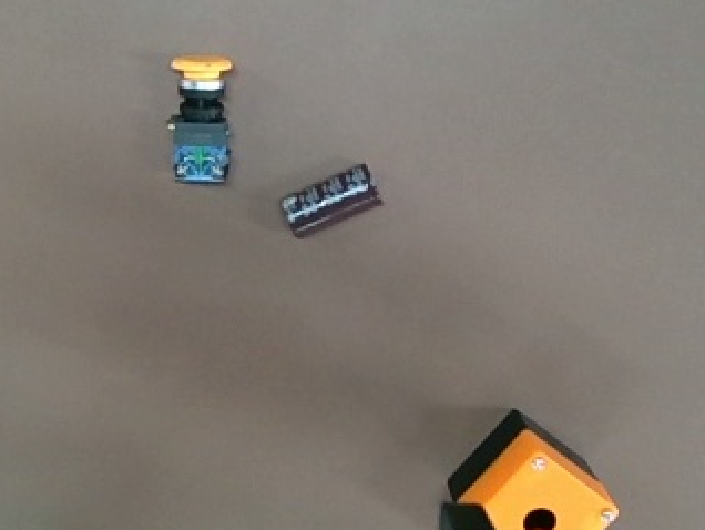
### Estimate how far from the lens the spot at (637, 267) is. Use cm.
I'd say 60.8 centimeters.

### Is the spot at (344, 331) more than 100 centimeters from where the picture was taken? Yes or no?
No.

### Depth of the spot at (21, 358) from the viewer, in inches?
Approximately 23.7 inches.

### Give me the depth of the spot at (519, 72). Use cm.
56.5 centimeters or so.

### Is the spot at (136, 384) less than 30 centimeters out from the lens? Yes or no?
No.

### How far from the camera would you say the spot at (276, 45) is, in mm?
Approximately 550 millimeters.

